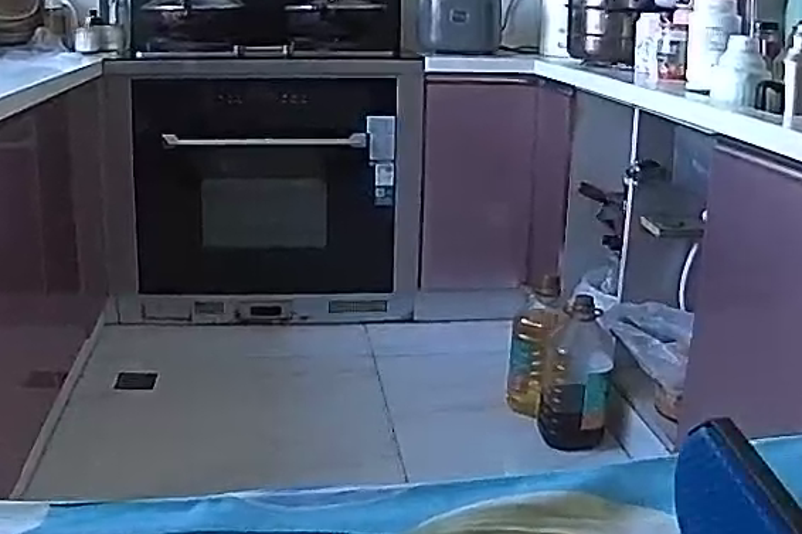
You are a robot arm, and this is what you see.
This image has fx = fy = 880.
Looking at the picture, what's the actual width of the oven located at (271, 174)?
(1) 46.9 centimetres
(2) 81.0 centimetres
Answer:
2
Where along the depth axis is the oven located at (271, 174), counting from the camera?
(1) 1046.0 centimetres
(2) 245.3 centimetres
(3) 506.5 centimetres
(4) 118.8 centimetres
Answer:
2
